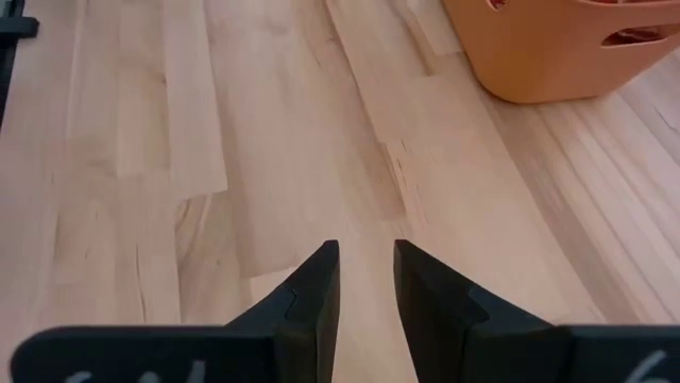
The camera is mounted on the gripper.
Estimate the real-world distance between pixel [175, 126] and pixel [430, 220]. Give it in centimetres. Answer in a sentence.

I get 24.5 centimeters.

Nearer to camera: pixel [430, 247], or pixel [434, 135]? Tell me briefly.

Pixel [430, 247], it seems.

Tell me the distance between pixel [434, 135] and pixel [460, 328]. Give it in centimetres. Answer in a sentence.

They're about 27.7 centimeters apart.

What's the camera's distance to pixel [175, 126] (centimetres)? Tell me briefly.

Roughly 31.9 centimeters from the viewpoint.

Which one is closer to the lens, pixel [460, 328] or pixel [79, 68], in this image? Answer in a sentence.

Pixel [460, 328] is closer to the camera.

